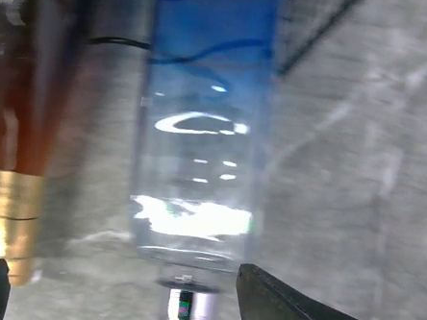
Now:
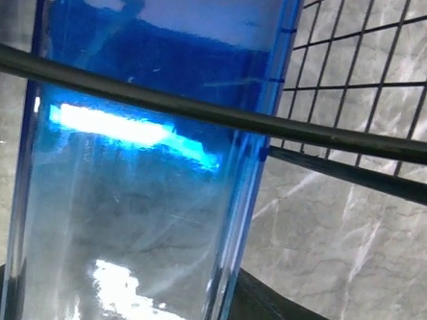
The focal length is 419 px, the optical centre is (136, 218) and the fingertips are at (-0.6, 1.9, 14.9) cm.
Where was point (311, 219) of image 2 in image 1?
[341, 147]
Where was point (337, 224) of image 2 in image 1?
[362, 150]
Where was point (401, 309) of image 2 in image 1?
out of view
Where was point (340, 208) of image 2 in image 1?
[364, 137]
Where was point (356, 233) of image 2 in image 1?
[380, 157]
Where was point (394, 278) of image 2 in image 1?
[424, 195]
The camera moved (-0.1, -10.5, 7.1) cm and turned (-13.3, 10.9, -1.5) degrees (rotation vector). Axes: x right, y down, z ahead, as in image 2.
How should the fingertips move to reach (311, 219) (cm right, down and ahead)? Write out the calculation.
Match in image 1: (341, 147)
Lens distortion: small
Without the rotation = (341, 147) rotated by (13.3, -10.9, 1.5) degrees = (262, 55)
Disparity in y = 55 − 219 = -164 px
Pixels from centre = 55 − 218 = -163 px
Depth = (focal length × move down − pixels from centre × move ahead) / disparity = (419 × (-10.5) − (-163) × 7.1) / (-164) = (-4399.5 − (-1157.3)) / (-164) = -3242.2 / (-164) = 19.8 cm
Right of the camera = (x − centre x) × depth / focal length = (311 − 136) × 19.8 / 419 = 8.3 cm
Down from the camera = (y − centre y) × depth / focal length = (219 − 218) × 19.8 / 419 = 0.0 cm
From the fingertips = (right, down, depth) − fingertips = (8.3, 0.0, 19.8) − (-0.6, 1.9, 14.9) = (8.9, -1.9, 4.9) cm
Is that point where the fingertips would close? no
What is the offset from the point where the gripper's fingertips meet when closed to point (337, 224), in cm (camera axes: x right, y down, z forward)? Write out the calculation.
Match in image 1: (362, 150)
Lens distortion: small
Without the rotation = (362, 150) rotated by (13.3, -10.9, 1.5) degrees = (281, 59)
Disparity in y = 59 − 224 = -165 px
Pixels from centre = 59 − 218 = -159 px
Depth = (focal length × move down − pixels from centre × move ahead) / disparity = (419 × (-10.5) − (-159) × 7.1) / (-165) = (-4399.5 − (-1128.9)) / (-165) = -3270.6 / (-165) = 19.8 cm
Right of the camera = (x − centre x) × depth / focal length = (337 − 136) × 19.8 / 419 = 9.5 cm
Down from the camera = (y − centre y) × depth / focal length = (224 − 218) × 19.8 / 419 = 0.3 cm
From the fingertips = (right, down, depth) − fingertips = (9.5, 0.3, 19.8) − (-0.6, 1.9, 14.9) = (10.1, -1.6, 4.9) cm
Is that point where the fingertips would close? no
